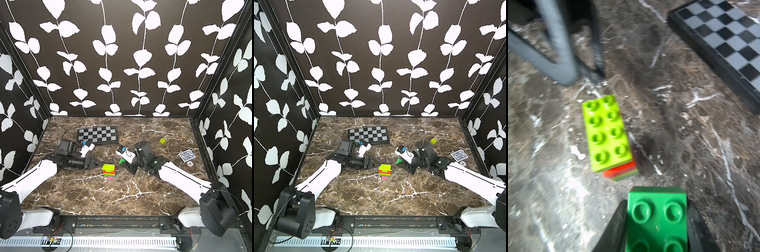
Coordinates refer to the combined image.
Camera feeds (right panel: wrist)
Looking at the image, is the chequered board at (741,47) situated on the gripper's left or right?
Right, judging by the image.
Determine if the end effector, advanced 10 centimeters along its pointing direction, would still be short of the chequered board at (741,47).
Yep
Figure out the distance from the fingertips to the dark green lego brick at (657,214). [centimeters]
1.7 centimeters from the fingertips.
